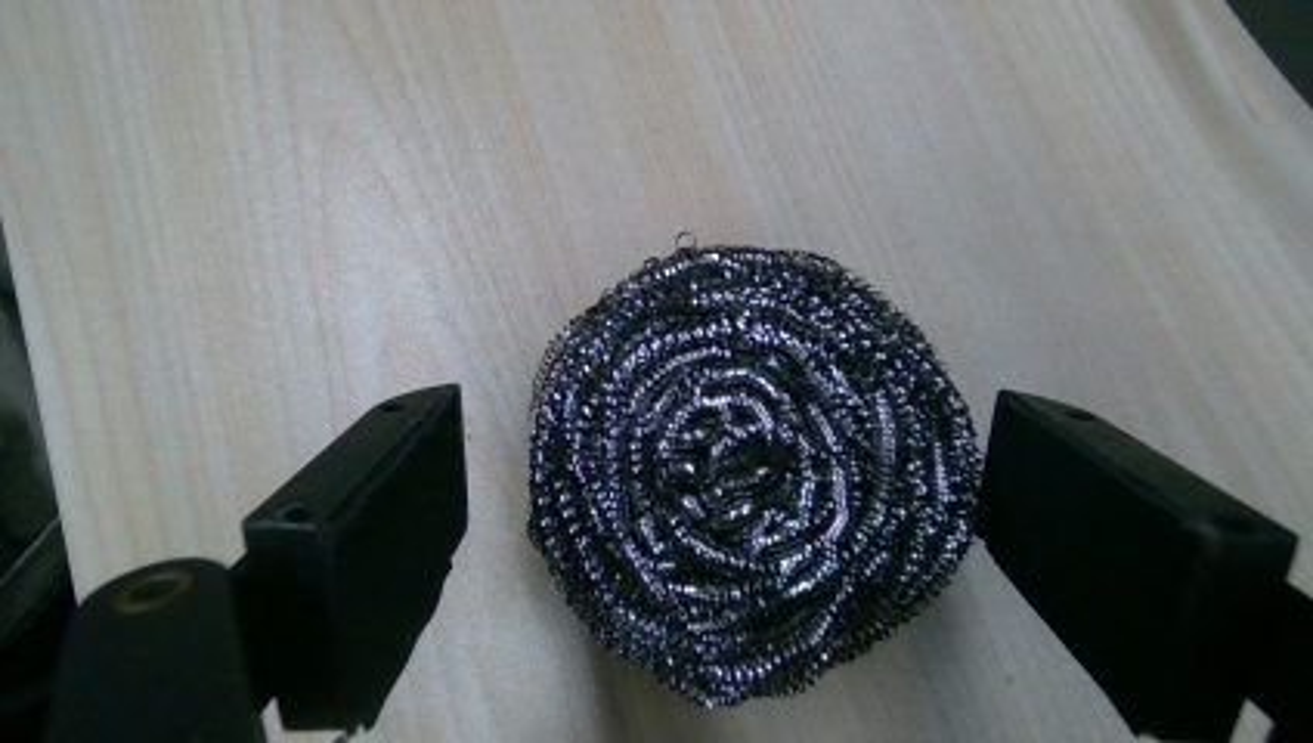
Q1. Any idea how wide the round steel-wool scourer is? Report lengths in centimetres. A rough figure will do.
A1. 6 centimetres

